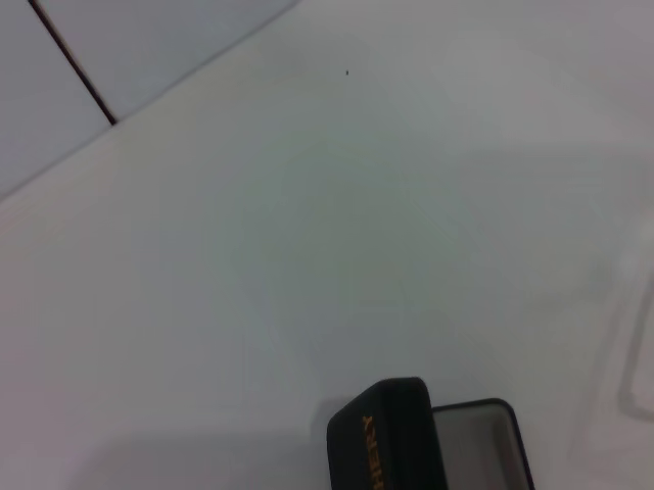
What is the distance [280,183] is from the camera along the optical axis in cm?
42.7

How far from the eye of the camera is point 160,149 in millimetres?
441

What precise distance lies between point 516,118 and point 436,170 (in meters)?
0.07

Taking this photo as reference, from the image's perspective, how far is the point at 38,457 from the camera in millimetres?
356

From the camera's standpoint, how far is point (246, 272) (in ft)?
1.31

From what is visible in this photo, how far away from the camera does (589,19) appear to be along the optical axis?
1.550 ft

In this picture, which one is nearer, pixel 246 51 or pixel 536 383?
pixel 536 383

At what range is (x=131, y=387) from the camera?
1.220 feet

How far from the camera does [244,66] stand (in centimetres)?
46.8

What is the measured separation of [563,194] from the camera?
0.42 metres

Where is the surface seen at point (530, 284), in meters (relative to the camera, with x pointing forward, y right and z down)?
(0.392, 0.132, 0.023)

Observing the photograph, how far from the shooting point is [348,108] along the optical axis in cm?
45.1

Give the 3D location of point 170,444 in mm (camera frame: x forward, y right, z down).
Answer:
(358, -86, 112)

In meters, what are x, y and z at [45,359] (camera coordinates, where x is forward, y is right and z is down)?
(0.381, -0.166, 0.068)

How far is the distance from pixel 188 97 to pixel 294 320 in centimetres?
18.9

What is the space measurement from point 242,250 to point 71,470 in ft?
0.53

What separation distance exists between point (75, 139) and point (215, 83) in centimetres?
10.7

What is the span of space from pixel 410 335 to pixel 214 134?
199 millimetres

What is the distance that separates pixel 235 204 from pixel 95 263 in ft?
0.32
